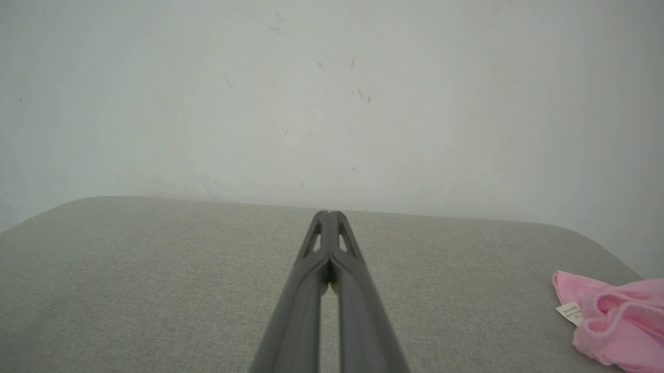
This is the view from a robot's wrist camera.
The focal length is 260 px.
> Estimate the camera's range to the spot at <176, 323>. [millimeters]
roughly 255 millimeters
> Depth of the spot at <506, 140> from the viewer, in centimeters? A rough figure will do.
roughly 51 centimeters
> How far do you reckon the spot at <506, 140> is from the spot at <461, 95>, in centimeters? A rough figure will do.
roughly 13 centimeters
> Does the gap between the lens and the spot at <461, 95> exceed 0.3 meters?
yes
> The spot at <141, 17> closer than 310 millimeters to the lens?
no
